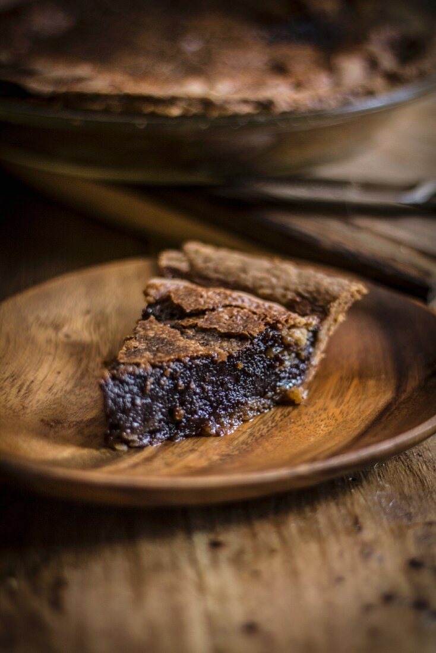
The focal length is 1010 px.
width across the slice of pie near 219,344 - 3 inches
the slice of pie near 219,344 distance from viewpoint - 15 inches
